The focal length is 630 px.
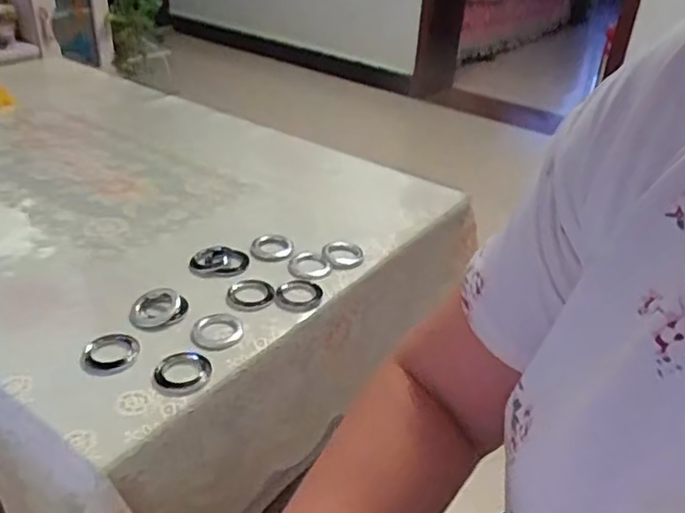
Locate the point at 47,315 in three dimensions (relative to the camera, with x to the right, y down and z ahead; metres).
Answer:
(-0.385, 0.077, 0.820)

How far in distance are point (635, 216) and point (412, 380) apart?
0.179 meters

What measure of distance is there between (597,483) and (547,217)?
12.3 centimetres

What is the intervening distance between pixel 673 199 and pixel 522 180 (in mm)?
1744

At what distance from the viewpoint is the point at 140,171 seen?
118.0cm

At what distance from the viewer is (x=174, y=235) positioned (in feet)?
3.340

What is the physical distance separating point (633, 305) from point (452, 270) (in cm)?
91.9

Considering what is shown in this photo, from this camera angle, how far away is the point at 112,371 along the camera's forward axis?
731mm

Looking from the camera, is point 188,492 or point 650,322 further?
point 188,492

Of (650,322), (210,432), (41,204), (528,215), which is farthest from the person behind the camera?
(41,204)

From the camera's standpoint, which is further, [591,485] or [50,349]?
[50,349]

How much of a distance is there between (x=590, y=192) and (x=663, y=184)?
0.035 meters

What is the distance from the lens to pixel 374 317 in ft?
3.199

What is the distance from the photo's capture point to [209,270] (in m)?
0.891

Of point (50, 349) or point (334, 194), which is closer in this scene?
point (50, 349)

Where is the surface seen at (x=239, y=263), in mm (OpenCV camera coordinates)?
(-148, 10, 910)

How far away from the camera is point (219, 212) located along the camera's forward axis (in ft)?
3.381

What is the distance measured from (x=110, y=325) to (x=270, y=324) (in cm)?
22.2

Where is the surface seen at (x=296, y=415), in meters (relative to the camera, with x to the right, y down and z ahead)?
(-0.065, 0.223, 0.884)

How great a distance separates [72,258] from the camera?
93.4 centimetres

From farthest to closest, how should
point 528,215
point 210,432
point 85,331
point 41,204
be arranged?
point 41,204 > point 85,331 > point 210,432 > point 528,215

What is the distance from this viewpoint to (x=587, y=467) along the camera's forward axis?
0.269 m

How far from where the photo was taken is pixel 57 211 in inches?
41.62
